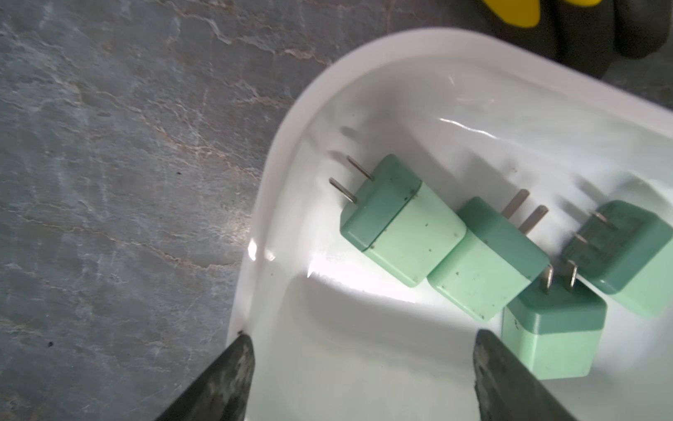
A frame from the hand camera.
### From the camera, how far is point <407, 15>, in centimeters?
approx. 12.1 cm

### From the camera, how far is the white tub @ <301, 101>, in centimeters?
approx. 7.2 cm

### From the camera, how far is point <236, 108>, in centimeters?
approx. 13.8 cm

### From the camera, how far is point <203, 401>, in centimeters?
approx. 7.2 cm

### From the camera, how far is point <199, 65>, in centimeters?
approx. 13.3 cm

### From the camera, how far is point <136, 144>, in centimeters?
approx. 14.6 cm

